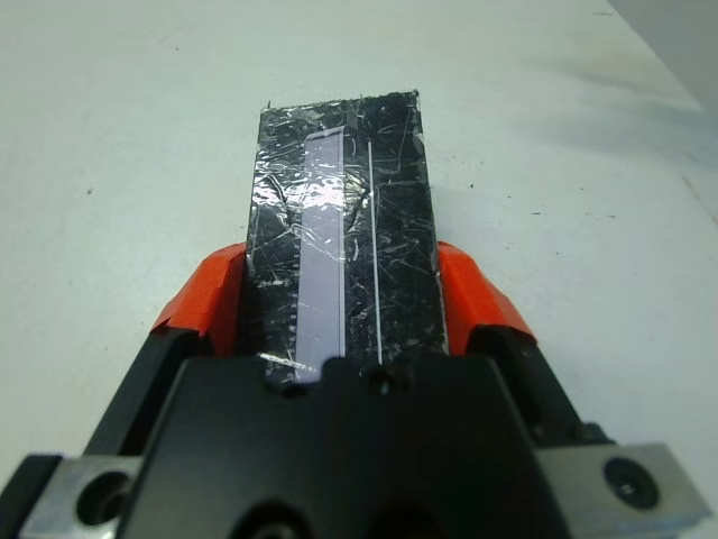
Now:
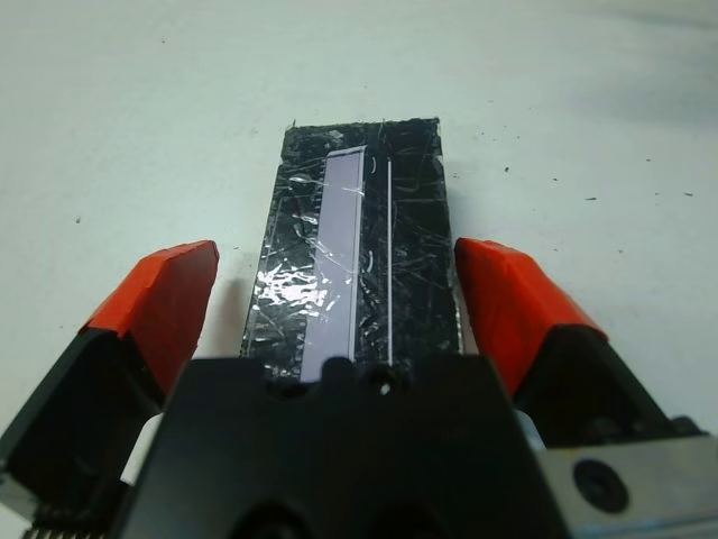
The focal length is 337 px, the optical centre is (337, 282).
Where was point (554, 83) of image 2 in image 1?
[518, 124]
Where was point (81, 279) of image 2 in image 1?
[110, 229]
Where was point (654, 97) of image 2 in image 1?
[596, 141]
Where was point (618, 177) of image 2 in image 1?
[563, 196]
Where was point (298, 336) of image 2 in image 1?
moved
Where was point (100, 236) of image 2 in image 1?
[130, 197]
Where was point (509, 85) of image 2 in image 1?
[483, 121]
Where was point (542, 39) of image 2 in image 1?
[511, 91]
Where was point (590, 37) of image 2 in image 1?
[549, 93]
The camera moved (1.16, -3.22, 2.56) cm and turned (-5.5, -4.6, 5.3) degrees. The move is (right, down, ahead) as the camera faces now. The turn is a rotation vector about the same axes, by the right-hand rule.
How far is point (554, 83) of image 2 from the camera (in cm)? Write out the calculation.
In image 1: (518, 124)
Lens distortion: small
Without the rotation = (518, 124) rotated by (5.5, 4.6, -5.3) degrees = (547, 54)
Shift in y = 54 - 83 = -29 px
Pixels from centre = 54 - 282 = -228 px
Depth = (focal length × move down - pixels from centre × move ahead) / shift = (337 × (-3.22) - (-228) × 2.56) / (-29) = (-1085.14 - (-583.68)) / (-29) = -501.46 / (-29) = 17.3 cm
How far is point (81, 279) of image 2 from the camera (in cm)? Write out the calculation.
In image 1: (110, 229)
Lens distortion: small
Without the rotation = (110, 229) rotated by (5.5, 4.6, -5.3) degrees = (139, 218)
Shift in y = 218 - 279 = -61 px
Pixels from centre = 218 - 282 = -64 px
Depth = (focal length × move down - pixels from centre × move ahead) / shift = (337 × (-3.22) - (-64) × 2.56) / (-61) = (-1085.14 - (-163.84)) / (-61) = -921.3 / (-61) = 15.1 cm
